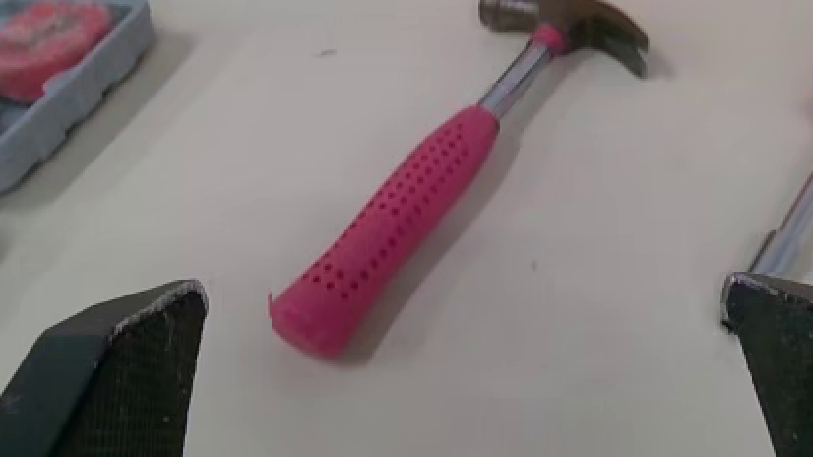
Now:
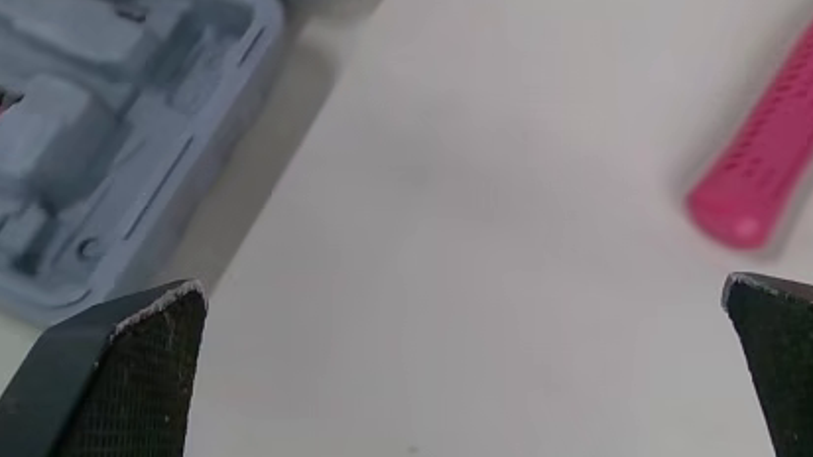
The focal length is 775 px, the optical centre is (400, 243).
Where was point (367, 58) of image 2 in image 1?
[29, 233]
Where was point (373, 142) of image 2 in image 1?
[9, 303]
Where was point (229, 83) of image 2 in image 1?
out of view
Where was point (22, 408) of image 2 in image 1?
on the gripper
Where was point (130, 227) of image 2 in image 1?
out of view
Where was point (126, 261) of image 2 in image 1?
out of view
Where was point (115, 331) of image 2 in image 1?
on the gripper
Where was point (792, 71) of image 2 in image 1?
[388, 191]
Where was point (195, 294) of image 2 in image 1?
on the gripper
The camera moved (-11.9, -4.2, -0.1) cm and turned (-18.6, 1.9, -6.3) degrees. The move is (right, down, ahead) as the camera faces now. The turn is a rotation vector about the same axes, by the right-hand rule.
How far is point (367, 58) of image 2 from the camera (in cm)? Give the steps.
Match in image 1: (29, 233)
Lens distortion: small
Corrected for the turn = (29, 233) rotated by (18.6, -1.9, 6.3) degrees = (-12, -78)
Disparity in x = -12 - 367 = -379 px
Pixels from centre = -12 - 400 = -412 px
Depth = (focal length * move right - pixels from centre * move ahead) / disparity = (775 * (-11.9) - (-412) * (-0.1)) / (-379) = (-9222.5 - 41.2) / (-379) = -9263.7 / (-379) = 24.4 cm
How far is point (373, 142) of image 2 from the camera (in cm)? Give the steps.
Match in image 1: (9, 303)
Lens distortion: small
Corrected for the turn = (9, 303) rotated by (18.6, -1.9, 6.3) degrees = (-30, -2)
Disparity in x = -30 - 373 = -403 px
Pixels from centre = -30 - 400 = -430 px
Depth = (focal length * move right - pixels from centre * move ahead) / disparity = (775 * (-11.9) - (-430) * (-0.1)) / (-403) = (-9222.5 - 43) / (-403) = -9265.5 / (-403) = 23.0 cm
